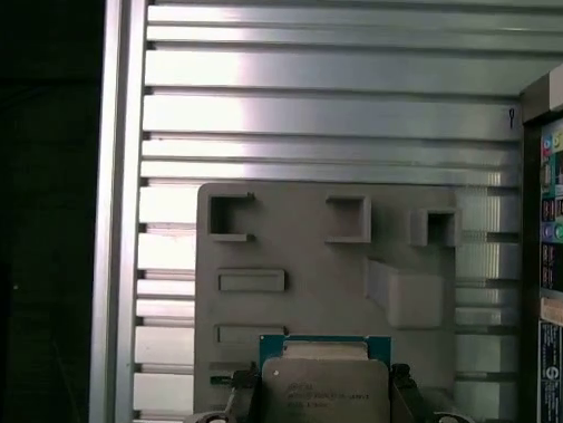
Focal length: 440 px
1. Next, the distance between the grey fixture at (310, 243) and the desk at (332, 87).
13.6 cm
2. From this vantage point, how far off is the grey fixture at (310, 243)?
37.1 cm
3. How far off is the spot at pixel (285, 95) from the cpu at (324, 416)?
29.4 cm
4. Which is closest to the camera between the cpu at (324, 416) and the spot at pixel (356, 183)?
the cpu at (324, 416)
